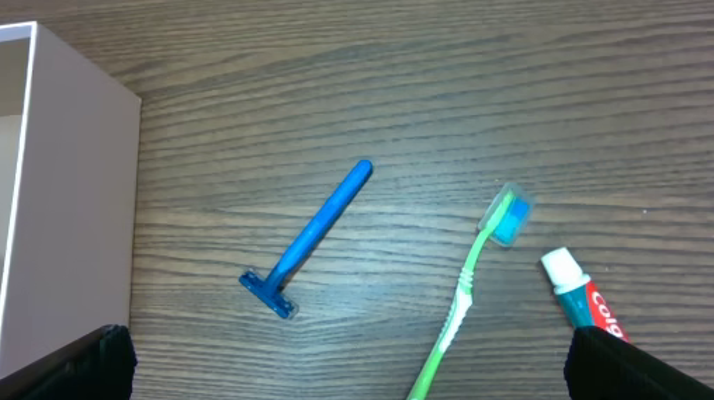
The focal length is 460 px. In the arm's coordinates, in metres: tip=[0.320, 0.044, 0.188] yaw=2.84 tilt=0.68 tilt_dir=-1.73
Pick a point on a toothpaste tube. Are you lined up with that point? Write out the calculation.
Toothpaste tube: at (582, 302)
Going straight down, the gripper lands at: (379, 317)
Offset right in the image ≈ 0.114 m
Offset up in the image ≈ 0.009 m
Image right, in the arm's axes = (cos(yaw), sin(yaw)) = (cos(2.84), sin(2.84)) = (-0.955, 0.297)
Image up, in the arm's axes = (-sin(yaw), cos(yaw)) = (-0.297, -0.955)
Move = offset right × image right + offset up × image up = 0.114 × (-0.955, 0.297) + 0.009 × (-0.297, -0.955) = (-0.112, 0.025) m
Goal = tip + move = (0.320, 0.044) + (-0.112, 0.025) = (0.208, 0.069) m
Length of the move = √((-0.112)² + 0.025²) = 0.115 m
Lined up (within 0.02 m)? 0.115 ≥ 0.02, so no
